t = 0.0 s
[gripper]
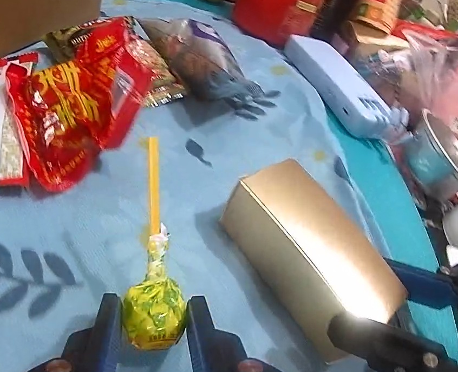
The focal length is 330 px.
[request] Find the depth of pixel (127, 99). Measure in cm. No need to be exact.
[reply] Maybe 15cm.
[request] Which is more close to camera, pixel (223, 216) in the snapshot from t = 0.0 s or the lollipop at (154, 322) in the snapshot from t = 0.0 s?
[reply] Pretty sure it's the lollipop at (154, 322) in the snapshot from t = 0.0 s.
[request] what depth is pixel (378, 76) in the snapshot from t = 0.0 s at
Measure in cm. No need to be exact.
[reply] Estimated at 36cm.
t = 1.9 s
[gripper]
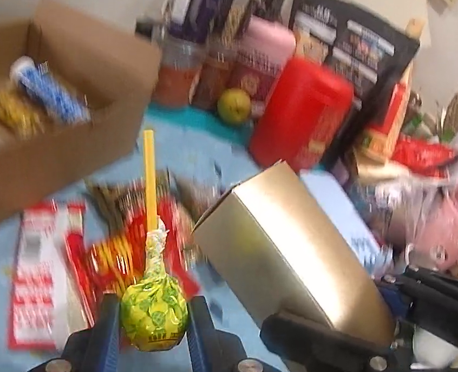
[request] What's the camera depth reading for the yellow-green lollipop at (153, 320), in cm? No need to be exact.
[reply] Somewhere near 10cm.
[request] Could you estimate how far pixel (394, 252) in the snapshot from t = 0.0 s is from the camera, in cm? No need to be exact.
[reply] It's roughly 22cm from the lens.
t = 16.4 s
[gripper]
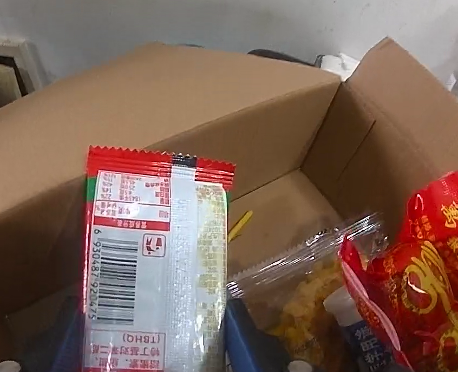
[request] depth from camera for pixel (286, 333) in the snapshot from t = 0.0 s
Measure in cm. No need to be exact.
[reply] It's 15cm away.
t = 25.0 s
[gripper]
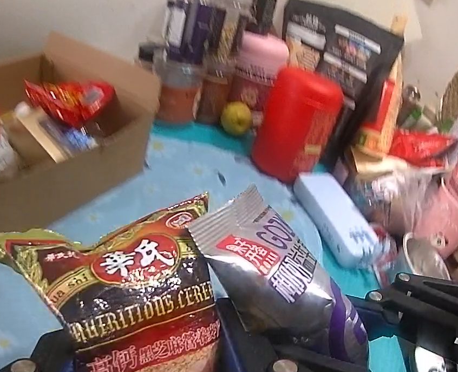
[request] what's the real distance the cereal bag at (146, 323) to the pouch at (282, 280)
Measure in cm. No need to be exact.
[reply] Roughly 4cm in a straight line.
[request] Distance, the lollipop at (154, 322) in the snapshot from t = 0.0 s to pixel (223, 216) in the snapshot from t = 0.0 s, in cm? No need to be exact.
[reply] Just about 8cm.
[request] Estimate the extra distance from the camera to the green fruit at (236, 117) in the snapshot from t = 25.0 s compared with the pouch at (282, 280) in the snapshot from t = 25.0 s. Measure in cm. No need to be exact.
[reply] 43cm behind.
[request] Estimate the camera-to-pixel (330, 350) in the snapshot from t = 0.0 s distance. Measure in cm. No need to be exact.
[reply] 15cm, roughly.
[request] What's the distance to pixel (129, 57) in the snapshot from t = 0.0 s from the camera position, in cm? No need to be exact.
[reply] 15cm from the camera.
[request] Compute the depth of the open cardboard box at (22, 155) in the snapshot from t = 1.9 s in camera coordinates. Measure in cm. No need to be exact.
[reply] Roughly 20cm from the viewpoint.
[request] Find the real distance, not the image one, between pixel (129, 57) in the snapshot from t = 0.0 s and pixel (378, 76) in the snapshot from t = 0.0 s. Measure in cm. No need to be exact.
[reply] Estimated: 32cm.
